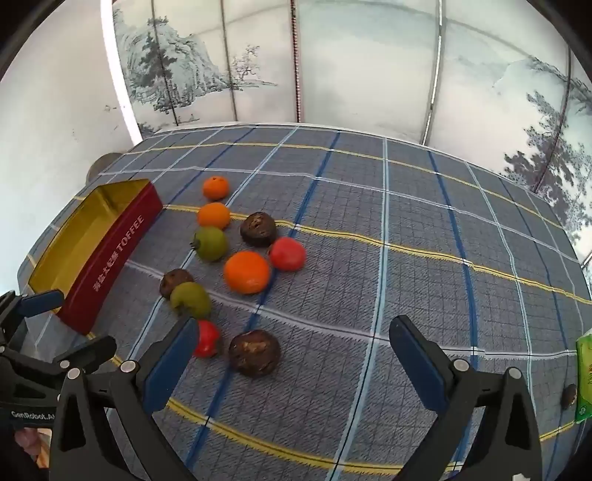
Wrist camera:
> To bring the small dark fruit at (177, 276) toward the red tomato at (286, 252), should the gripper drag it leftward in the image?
No.
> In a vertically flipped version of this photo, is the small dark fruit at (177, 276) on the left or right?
Left.
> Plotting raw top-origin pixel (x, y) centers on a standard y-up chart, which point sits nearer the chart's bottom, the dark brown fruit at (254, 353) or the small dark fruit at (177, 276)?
The small dark fruit.
